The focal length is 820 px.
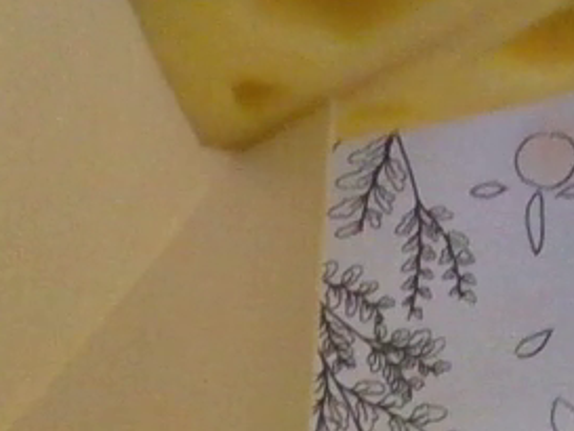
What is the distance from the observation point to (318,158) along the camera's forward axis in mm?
69

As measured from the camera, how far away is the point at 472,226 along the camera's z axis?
12.4 centimetres

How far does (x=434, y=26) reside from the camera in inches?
2.02

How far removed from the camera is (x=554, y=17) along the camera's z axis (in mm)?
54

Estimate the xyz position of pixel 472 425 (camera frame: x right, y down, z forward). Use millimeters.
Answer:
(26, 29, 114)

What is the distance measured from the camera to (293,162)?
0.231ft

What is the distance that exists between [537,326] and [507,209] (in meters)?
0.018

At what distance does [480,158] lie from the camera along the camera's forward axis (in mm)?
128

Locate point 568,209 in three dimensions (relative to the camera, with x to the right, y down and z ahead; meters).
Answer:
(0.040, -0.001, 0.123)

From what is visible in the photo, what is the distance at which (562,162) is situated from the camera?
0.125 m

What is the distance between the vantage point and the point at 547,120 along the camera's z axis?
12.8 cm

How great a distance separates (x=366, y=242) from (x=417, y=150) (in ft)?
0.055

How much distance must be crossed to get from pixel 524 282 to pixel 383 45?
0.075 metres

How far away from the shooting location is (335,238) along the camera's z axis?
128 mm

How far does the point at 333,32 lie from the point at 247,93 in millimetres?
11

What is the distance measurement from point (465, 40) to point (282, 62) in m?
0.012

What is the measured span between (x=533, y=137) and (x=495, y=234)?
0.016m

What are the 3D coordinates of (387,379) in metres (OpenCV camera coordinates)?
(0.014, 0.024, 0.118)
